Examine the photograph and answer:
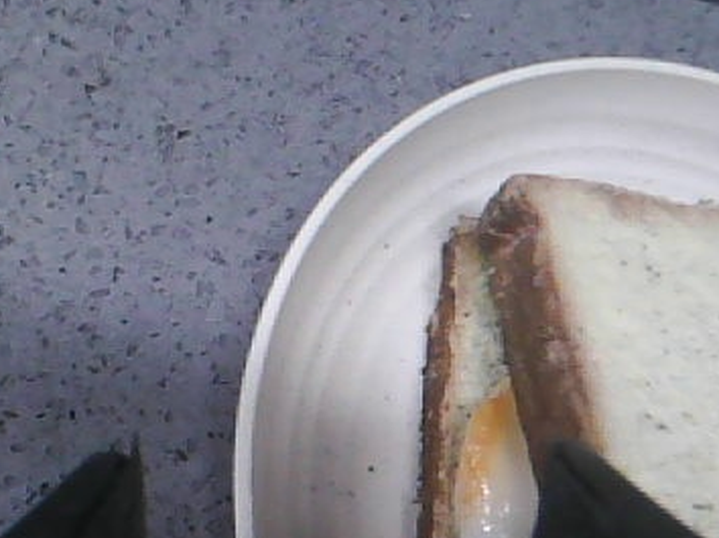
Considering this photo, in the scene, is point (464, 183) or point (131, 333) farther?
point (464, 183)

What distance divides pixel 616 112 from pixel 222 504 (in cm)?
12.8

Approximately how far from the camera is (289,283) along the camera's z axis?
0.188 m

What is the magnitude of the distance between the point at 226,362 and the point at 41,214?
0.050 m

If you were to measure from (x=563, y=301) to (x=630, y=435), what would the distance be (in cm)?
2.6

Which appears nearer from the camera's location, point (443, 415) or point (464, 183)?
point (443, 415)

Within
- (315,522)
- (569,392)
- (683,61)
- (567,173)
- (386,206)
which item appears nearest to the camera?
(569,392)

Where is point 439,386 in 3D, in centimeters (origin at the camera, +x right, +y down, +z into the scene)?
(1.6, 2.4, 20.3)

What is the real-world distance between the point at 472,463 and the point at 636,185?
0.303 feet

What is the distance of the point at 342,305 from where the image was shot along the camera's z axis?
21.0cm

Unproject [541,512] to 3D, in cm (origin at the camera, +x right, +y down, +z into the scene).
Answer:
(2.1, 2.8, 11.4)

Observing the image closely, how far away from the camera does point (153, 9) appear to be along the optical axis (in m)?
0.234

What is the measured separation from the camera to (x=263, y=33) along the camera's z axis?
24.0cm

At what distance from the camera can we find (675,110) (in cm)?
24.0

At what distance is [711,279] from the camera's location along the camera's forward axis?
0.638 ft

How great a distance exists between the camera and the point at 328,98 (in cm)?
23.8

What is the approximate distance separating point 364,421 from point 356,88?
8.2 cm

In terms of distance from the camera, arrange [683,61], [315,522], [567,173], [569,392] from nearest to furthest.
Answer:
[569,392] < [315,522] < [567,173] < [683,61]

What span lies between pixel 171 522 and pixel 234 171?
7.8 centimetres

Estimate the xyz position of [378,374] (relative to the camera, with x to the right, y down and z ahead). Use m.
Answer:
(0.004, 0.023, 0.212)

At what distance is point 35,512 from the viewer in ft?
0.316

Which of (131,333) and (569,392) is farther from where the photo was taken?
(131,333)

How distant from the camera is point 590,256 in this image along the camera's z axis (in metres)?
0.187
